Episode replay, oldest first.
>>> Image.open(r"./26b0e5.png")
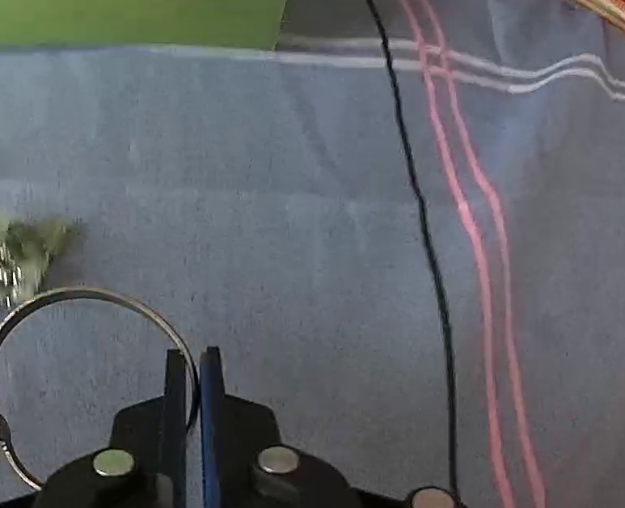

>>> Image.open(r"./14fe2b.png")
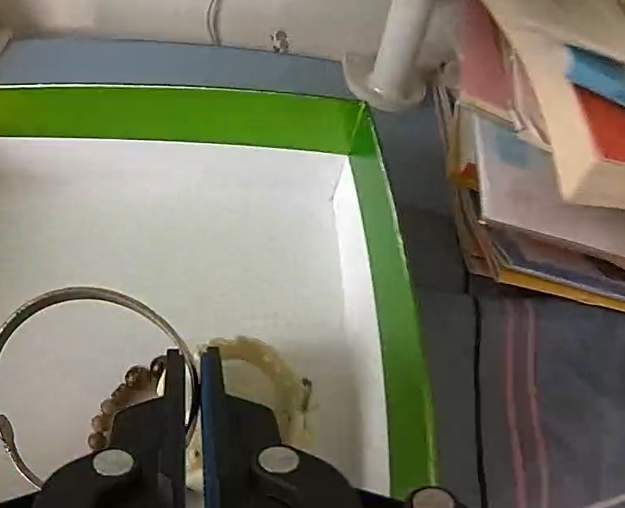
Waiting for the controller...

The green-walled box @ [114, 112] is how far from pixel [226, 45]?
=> 21.7cm
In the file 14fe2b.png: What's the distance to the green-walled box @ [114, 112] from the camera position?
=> 21.4cm
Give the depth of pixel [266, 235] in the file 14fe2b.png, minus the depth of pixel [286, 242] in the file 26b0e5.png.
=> 8.0cm
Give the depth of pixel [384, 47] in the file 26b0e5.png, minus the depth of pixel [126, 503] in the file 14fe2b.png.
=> 17.1cm
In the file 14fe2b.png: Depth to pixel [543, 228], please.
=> 20.2cm
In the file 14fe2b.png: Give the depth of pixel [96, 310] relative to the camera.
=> 21.7cm
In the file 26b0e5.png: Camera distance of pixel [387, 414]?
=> 16.5cm
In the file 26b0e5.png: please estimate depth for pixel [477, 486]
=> 16.2cm
